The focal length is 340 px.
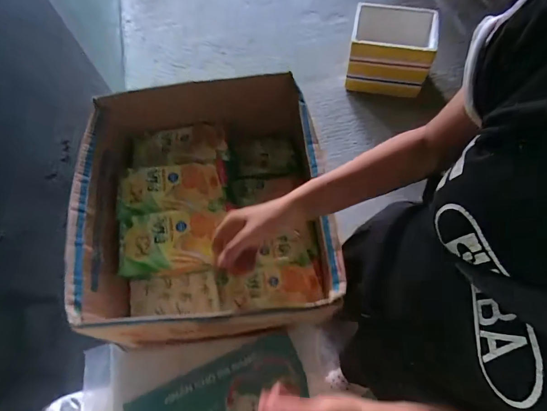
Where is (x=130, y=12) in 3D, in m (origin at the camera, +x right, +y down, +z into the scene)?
(-0.902, -1.217, 2.174)

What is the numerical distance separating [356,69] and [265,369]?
1532 mm

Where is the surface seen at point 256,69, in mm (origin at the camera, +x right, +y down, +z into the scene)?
(-108, -865, 2159)

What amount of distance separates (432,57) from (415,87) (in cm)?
20.9

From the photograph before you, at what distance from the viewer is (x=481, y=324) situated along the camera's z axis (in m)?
0.238

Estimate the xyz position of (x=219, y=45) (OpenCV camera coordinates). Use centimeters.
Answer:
(-32.5, -96.8, 205.5)

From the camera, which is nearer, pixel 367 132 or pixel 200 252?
pixel 200 252

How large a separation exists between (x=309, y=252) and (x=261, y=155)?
0.791ft

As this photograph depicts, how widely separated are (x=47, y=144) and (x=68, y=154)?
0.099 meters

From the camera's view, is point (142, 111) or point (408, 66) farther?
point (408, 66)

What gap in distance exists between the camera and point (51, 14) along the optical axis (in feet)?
4.217

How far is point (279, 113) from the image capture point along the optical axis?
68.9cm

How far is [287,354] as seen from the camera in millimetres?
541

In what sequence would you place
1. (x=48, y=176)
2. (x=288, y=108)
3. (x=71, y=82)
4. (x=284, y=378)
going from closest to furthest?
(x=284, y=378)
(x=288, y=108)
(x=71, y=82)
(x=48, y=176)

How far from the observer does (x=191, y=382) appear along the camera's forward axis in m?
0.528

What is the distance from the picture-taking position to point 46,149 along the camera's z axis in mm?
1725

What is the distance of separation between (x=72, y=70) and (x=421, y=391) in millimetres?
1730

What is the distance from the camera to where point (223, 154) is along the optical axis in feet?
2.266

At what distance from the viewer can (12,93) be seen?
1.503 m

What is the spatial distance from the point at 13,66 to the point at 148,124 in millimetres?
1151

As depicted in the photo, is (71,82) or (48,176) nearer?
(71,82)

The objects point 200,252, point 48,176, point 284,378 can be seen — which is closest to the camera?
point 284,378

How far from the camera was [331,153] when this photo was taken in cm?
162.1
